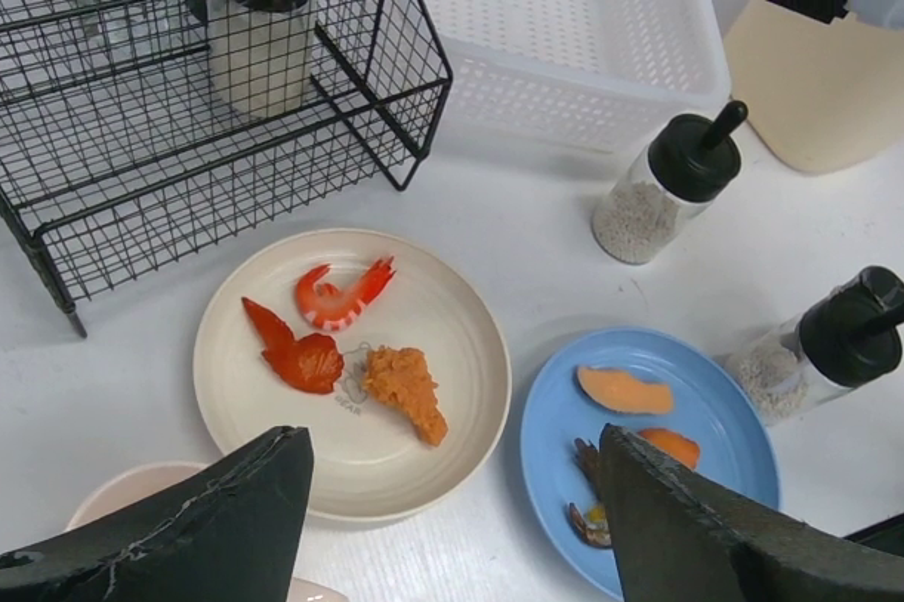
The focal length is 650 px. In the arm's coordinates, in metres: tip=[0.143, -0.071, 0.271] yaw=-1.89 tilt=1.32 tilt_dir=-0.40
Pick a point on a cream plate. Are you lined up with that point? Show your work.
Cream plate: pixel (383, 477)
Where the gripper would land if lowered straight down: (333, 571)
Gap right in the picture ≈ 0.026 m
Gap up in the picture ≈ 0.057 m
Picture right, in the arm's axes = (cos(yaw), sin(yaw)) = (cos(-1.89), sin(-1.89)) = (-0.314, -0.949)
Picture up, in the arm's axes = (-sin(yaw), cos(yaw)) = (0.949, -0.314)
Move = gap right × picture right + gap up × picture up = 0.026 × (-0.314, -0.949) + 0.057 × (0.949, -0.314) = (0.046, -0.043) m
Goal = tip + move = (0.143, -0.071) + (0.046, -0.043) = (0.189, -0.114) m
Distance to move = √(0.046² + (-0.043)²) = 0.063 m
Lined up (within 0.02 m)? 0.063 ≥ 0.02, so no
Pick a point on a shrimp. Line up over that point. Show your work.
Shrimp: pixel (332, 306)
Where the gripper would land if lowered straight down: (333, 571)
Gap right in the picture ≈ -0.016 m
Gap up in the picture ≈ 0.166 m
Picture right, in the arm's axes = (cos(yaw), sin(yaw)) = (cos(-1.89), sin(-1.89)) = (-0.314, -0.949)
Picture up, in the arm's axes = (-sin(yaw), cos(yaw)) = (0.949, -0.314)
Move = gap right × picture right + gap up × picture up = -0.016 × (-0.314, -0.949) + 0.166 × (0.949, -0.314) = (0.163, -0.037) m
Goal = tip + move = (0.143, -0.071) + (0.163, -0.037) = (0.306, -0.108) m
Distance to move = √(0.163² + (-0.037)²) = 0.167 m
Lined up before moving (within 0.02 m)? 0.167 ≥ 0.02, so no
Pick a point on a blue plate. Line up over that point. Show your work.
Blue plate: pixel (715, 417)
Where the gripper would land if lowered straight down: (333, 571)
Gap right in the picture ≈ 0.275 m
Gap up in the picture ≈ 0.119 m
Picture right, in the arm's axes = (cos(yaw), sin(yaw)) = (cos(-1.89), sin(-1.89)) = (-0.314, -0.949)
Picture up, in the arm's axes = (-sin(yaw), cos(yaw)) = (0.949, -0.314)
Move = gap right × picture right + gap up × picture up = 0.275 × (-0.314, -0.949) + 0.119 × (0.949, -0.314) = (0.027, -0.298) m
Goal = tip + move = (0.143, -0.071) + (0.027, -0.298) = (0.170, -0.369) m
Distance to move = √(0.027² + (-0.298)²) = 0.299 m
Lined up before moving (within 0.02 m)? 0.299 ≥ 0.02, so no
